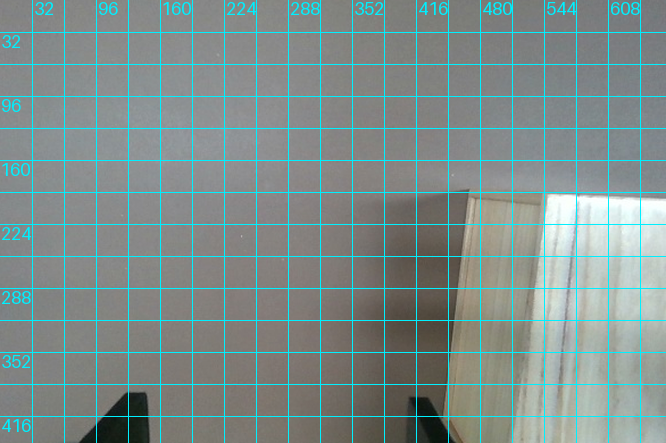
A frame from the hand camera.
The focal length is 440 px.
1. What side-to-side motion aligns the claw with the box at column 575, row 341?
Right: 0.263 metres
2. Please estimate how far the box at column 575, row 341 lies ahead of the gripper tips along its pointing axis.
Around 0.243 metres
